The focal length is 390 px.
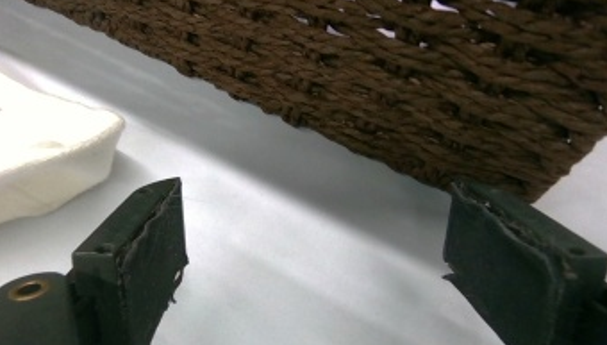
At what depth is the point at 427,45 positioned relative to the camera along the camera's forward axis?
0.11m

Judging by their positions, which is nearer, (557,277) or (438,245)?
(557,277)

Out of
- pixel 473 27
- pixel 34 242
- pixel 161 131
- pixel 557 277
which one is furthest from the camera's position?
pixel 161 131

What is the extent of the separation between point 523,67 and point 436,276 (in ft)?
0.21

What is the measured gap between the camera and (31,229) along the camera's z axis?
0.391ft

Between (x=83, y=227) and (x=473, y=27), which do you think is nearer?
(x=473, y=27)

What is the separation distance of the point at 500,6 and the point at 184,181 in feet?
0.34

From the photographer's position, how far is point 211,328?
10.7cm

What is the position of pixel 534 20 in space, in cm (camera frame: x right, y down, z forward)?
(4.9, -3.2, 8.6)

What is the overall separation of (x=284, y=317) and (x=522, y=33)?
92mm

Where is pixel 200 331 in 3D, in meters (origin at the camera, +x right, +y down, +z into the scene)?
(-0.029, 0.044, 0.106)

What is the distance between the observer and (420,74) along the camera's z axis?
113mm

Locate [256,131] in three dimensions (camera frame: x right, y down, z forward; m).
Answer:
(-0.018, -0.016, 0.149)

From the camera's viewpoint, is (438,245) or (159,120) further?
(159,120)

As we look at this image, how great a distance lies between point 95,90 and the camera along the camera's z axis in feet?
0.51

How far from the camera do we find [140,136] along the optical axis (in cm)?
14.4

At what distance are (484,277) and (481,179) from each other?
1.93 inches

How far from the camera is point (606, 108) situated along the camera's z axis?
0.299ft

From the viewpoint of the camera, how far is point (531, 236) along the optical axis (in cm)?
7.2

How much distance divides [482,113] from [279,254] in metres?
0.07

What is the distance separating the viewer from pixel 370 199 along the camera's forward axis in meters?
0.14

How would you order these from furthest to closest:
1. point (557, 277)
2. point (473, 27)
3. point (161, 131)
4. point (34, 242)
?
point (161, 131) → point (34, 242) → point (473, 27) → point (557, 277)

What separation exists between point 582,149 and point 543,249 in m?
0.05
